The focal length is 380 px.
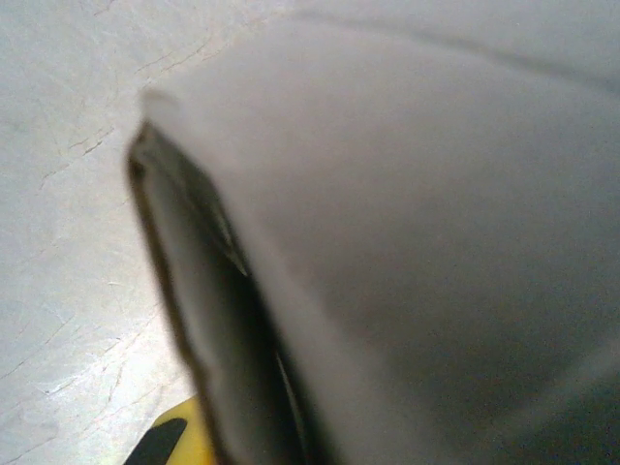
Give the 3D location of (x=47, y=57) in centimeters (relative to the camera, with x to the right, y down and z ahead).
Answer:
(-10.2, -7.0, 14.9)

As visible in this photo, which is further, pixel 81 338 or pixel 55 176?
pixel 81 338

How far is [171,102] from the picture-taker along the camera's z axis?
0.183 meters

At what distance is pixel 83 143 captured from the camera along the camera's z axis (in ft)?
0.536

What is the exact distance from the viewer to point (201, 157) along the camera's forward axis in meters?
0.186

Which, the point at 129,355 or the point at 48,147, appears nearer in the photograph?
the point at 48,147

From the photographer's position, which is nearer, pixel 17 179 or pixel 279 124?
pixel 17 179

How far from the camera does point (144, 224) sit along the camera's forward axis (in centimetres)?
18.7

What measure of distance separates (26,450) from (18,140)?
144 millimetres

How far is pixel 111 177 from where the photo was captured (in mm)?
173

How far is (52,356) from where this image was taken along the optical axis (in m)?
0.176

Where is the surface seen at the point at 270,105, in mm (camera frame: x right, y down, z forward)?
(-18, -67, 198)

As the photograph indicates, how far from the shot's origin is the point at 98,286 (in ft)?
0.593

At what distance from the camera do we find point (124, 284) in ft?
0.618

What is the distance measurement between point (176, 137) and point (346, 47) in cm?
10.2

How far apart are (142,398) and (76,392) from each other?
3.5 cm

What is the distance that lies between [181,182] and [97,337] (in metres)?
0.087

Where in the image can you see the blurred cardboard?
[407,242]
